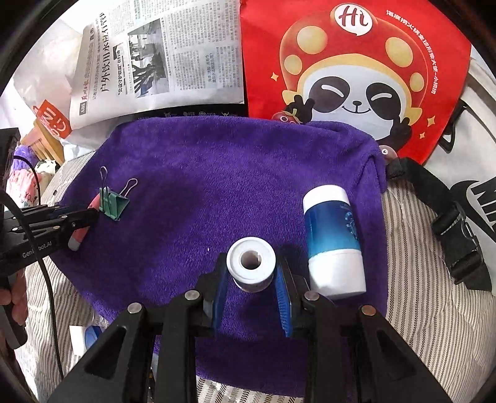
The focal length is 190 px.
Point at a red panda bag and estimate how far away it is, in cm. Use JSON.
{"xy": [303, 63], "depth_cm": 13.0}
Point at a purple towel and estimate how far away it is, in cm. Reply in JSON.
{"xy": [219, 181], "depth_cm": 18.0}
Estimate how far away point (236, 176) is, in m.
0.181
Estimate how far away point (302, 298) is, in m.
0.078
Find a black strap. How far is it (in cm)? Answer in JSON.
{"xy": [414, 172], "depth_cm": 14.9}
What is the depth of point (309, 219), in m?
0.126
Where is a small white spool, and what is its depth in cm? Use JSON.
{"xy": [250, 256], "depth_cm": 11.3}
